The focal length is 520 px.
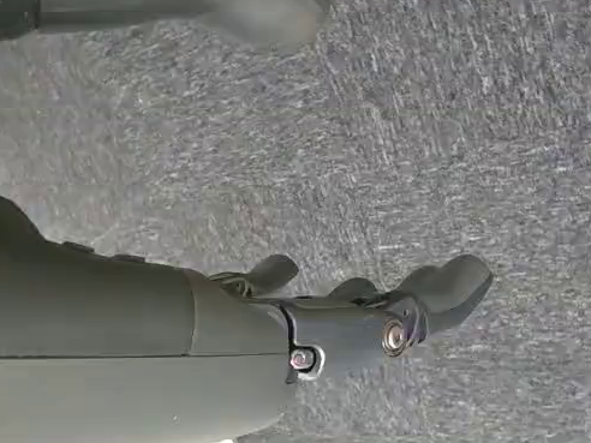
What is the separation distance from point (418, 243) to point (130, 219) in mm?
591

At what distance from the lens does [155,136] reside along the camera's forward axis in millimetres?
890

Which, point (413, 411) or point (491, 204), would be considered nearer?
point (491, 204)

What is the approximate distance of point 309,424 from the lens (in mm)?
934

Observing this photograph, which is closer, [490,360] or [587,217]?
[587,217]

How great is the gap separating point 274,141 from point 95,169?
446 mm

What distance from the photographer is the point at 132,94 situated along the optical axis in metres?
0.884

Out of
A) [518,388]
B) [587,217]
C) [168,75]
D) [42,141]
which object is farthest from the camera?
[42,141]

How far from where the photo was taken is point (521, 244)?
0.591 metres

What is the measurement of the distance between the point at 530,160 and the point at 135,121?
2.107ft

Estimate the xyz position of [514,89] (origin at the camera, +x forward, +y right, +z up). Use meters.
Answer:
(0.534, 0.233, 0.141)

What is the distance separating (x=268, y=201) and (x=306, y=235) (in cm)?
8.0

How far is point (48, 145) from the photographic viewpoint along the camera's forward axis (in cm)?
108.8

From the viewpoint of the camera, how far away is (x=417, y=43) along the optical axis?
1.890 feet

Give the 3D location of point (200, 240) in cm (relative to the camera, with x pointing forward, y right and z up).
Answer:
(92.7, -16.4, -3.4)

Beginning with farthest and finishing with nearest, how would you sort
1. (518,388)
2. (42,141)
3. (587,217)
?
1. (42,141)
2. (518,388)
3. (587,217)

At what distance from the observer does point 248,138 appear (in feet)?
2.542

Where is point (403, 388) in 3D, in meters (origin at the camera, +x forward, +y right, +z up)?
(0.778, 0.165, -0.255)

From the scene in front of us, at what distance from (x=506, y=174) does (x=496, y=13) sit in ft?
0.568

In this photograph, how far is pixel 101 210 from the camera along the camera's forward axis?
42.19 inches

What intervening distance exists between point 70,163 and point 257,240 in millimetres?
467

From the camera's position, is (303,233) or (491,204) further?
(303,233)

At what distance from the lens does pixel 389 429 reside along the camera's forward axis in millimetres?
823
